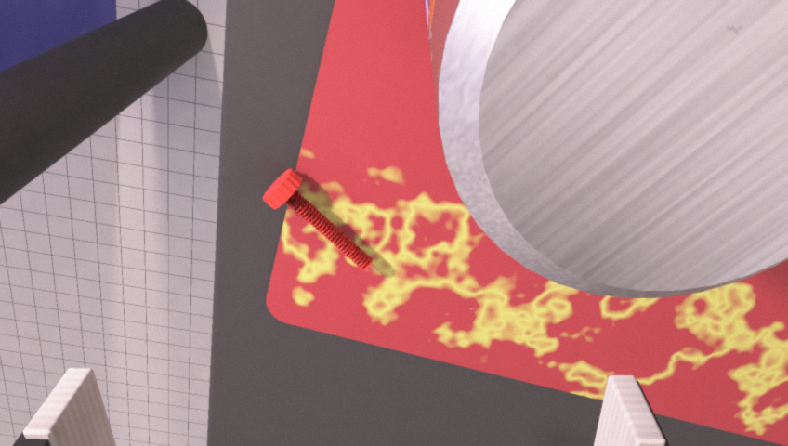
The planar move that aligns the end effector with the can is 32mm right and 65mm up.
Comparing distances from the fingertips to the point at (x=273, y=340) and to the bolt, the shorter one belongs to the bolt.
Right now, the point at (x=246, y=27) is 129mm from the gripper tips.
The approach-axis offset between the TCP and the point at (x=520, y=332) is 112mm.
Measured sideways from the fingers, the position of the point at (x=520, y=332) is 57mm right.
